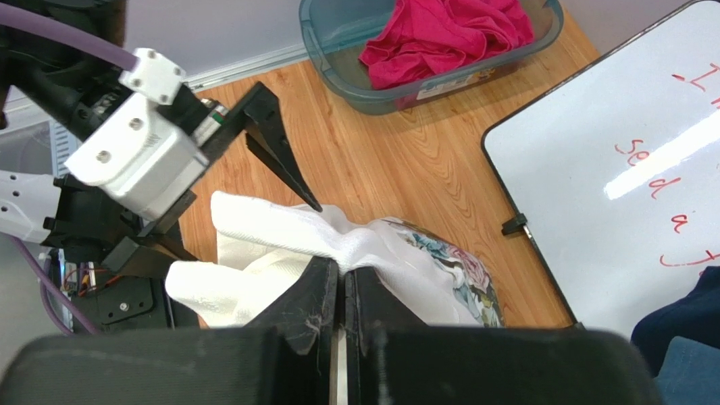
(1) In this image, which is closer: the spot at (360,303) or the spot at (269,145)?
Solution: The spot at (360,303)
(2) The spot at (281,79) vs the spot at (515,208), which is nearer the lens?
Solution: The spot at (515,208)
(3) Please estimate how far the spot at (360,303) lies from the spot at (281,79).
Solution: 65.7cm
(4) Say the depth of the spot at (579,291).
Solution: 51.8cm
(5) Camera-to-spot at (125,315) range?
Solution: 53.9cm
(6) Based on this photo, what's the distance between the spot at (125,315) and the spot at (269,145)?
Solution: 39.2cm
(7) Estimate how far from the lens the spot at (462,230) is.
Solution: 59.3cm
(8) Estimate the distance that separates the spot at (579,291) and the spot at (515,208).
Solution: 12.7cm
